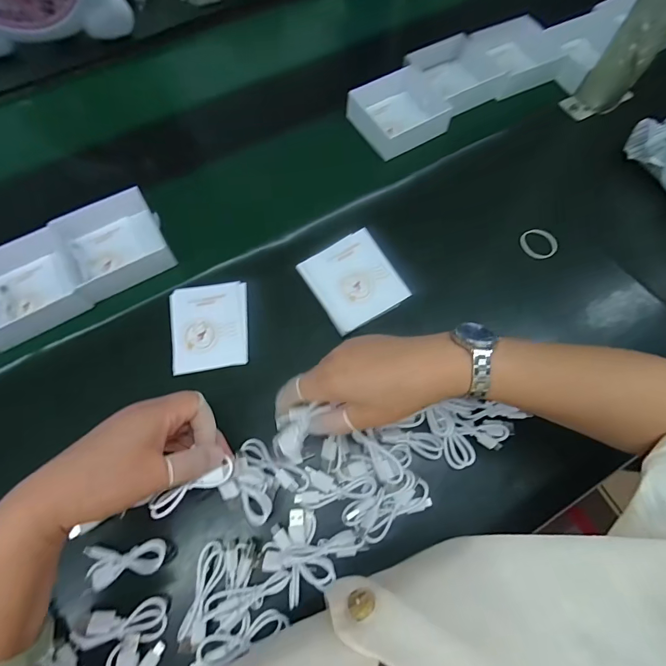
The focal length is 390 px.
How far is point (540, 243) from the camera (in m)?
0.456
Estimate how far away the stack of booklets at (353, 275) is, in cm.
41.5
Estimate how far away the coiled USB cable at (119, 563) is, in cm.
32.6
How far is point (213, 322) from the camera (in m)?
0.411
